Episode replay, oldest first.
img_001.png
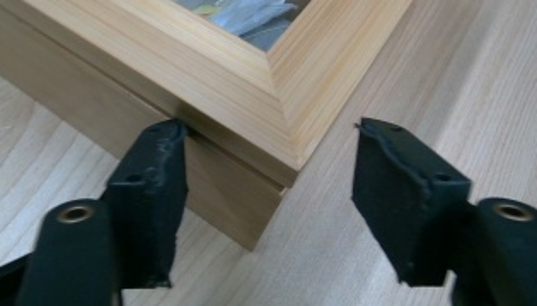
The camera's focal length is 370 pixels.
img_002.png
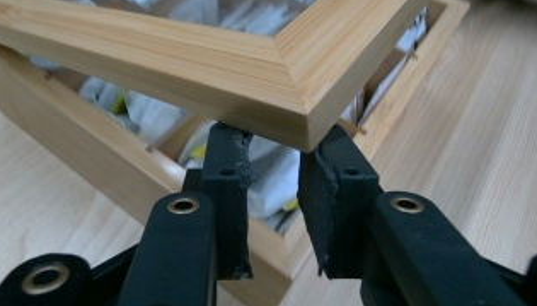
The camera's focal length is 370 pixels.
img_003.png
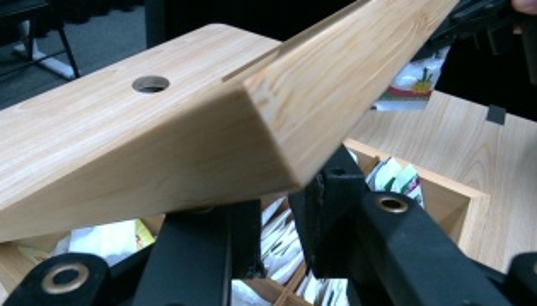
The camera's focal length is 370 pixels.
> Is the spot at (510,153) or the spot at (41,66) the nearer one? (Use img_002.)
spot at (41,66)
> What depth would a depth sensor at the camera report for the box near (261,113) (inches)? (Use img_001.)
3.5
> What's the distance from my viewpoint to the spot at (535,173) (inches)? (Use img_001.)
8.0
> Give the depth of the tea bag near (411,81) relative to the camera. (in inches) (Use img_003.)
13.7
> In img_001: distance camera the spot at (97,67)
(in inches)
4.1
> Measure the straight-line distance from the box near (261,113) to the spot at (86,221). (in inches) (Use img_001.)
1.8
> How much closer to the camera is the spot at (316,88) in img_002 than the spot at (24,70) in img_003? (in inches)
69.7
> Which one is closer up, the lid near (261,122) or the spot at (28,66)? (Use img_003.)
lid near (261,122)
